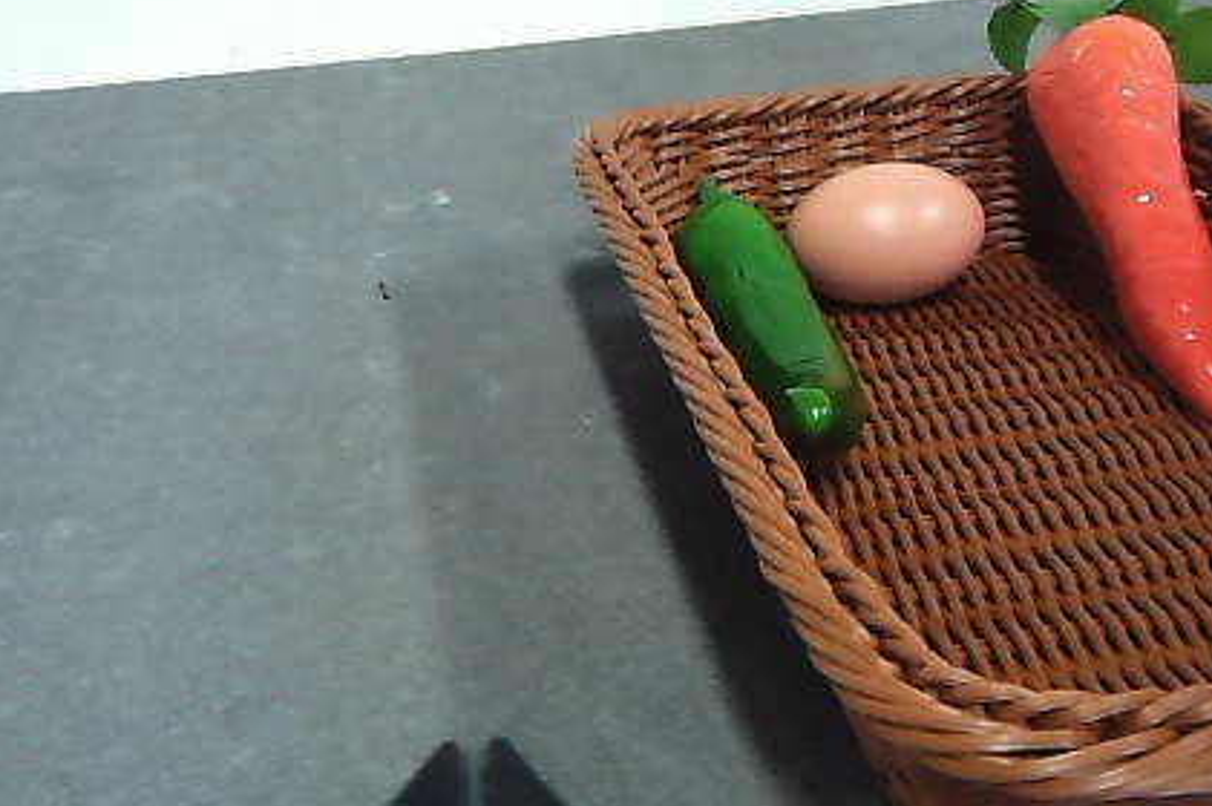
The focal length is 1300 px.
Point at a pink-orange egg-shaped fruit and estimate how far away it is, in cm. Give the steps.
Pixel: (885, 234)
Endpoints: (787, 233), (986, 233)
Span in pixels = 986 - 787 = 199 px
Actual span: about 6.0 cm
Depth = focal length * actual span / span in pixels = 1300 * 6.0 / 199 = 39.2 cm
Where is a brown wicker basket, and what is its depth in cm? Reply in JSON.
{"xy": [1032, 723], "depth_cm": 19.9}
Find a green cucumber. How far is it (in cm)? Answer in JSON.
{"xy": [772, 315], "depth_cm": 35.9}
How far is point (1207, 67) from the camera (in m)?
0.439
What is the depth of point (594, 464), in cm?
37.6
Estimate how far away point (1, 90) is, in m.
0.701
